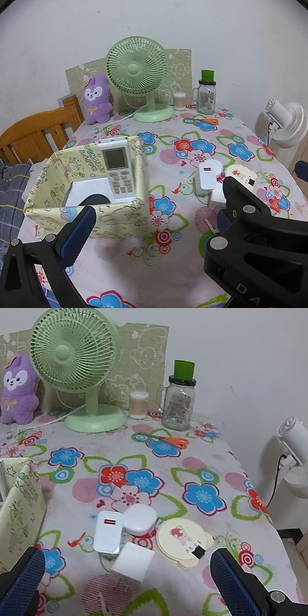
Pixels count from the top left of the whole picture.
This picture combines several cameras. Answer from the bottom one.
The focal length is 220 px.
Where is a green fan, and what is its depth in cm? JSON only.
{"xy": [73, 352], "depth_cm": 37.4}
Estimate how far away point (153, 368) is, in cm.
59.1
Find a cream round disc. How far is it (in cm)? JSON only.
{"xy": [181, 540], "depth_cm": 28.9}
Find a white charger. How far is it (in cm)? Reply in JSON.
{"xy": [107, 536], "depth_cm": 23.4}
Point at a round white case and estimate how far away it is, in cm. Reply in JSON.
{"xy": [141, 518], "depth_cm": 30.5}
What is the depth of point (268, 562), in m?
0.265
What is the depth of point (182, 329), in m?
0.502
